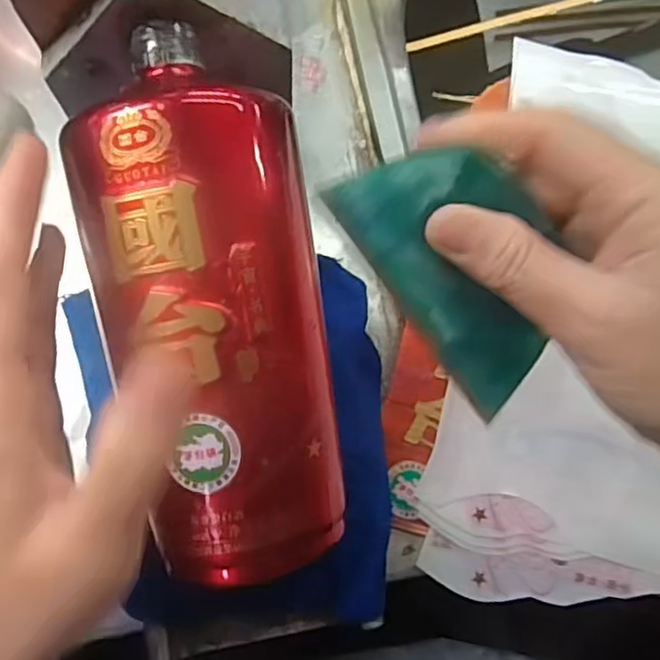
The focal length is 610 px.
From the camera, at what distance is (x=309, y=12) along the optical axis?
1.165ft

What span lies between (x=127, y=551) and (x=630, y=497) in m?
0.25

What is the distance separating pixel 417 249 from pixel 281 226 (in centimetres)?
5.3

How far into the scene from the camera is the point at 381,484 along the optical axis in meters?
0.28

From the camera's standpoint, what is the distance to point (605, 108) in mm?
354

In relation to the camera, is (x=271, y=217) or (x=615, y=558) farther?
(x=615, y=558)

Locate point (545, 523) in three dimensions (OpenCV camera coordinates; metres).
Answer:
(0.106, 0.095, 0.303)

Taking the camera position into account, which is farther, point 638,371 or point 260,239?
point 260,239

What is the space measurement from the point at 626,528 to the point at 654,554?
0.02 m

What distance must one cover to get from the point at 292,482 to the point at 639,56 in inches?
18.12

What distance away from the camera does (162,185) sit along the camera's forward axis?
193mm

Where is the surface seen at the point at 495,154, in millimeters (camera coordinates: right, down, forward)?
(54, -57, 199)

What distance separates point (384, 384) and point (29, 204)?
0.19 m

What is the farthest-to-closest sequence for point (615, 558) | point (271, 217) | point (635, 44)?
point (635, 44) > point (615, 558) > point (271, 217)

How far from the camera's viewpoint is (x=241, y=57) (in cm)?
25.0

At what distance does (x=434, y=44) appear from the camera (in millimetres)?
393

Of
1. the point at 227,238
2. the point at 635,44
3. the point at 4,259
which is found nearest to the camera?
the point at 4,259

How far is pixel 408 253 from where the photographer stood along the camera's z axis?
0.20 meters

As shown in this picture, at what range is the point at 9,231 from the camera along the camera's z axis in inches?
7.00

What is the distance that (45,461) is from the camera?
0.566ft

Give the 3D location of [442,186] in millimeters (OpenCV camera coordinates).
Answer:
(37, -47, 200)

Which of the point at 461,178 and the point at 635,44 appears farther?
the point at 635,44

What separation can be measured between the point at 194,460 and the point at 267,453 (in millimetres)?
24
